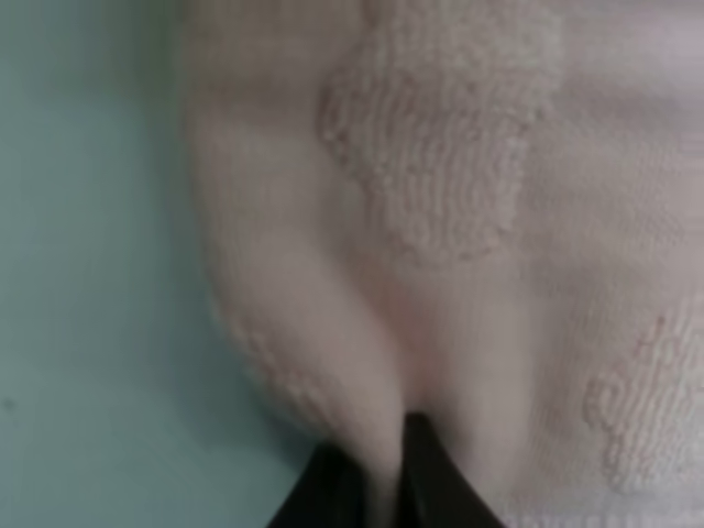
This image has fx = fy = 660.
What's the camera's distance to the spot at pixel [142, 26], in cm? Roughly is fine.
10 centimeters
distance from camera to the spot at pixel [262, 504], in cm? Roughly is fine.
12 centimeters
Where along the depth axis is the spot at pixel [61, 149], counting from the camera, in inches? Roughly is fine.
4 inches
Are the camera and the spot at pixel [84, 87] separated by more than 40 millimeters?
yes
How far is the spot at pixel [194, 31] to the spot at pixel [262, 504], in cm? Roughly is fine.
8 centimeters
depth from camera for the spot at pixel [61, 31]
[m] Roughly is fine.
0.09 meters
